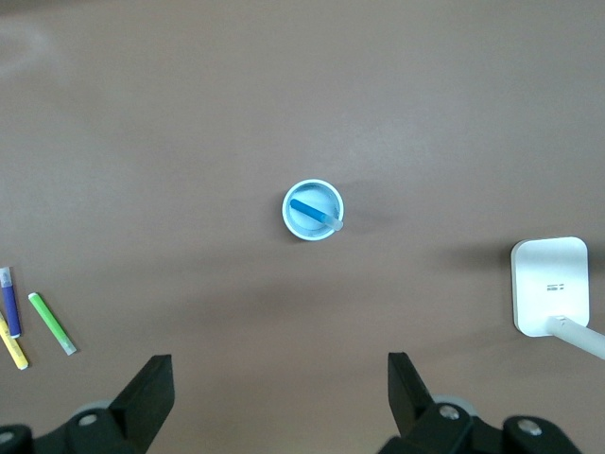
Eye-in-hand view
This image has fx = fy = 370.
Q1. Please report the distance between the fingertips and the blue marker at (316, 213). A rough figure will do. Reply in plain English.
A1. 17 in, roughly.

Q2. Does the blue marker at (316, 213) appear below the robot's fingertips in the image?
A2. No.

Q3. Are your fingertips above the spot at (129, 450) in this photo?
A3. Yes.

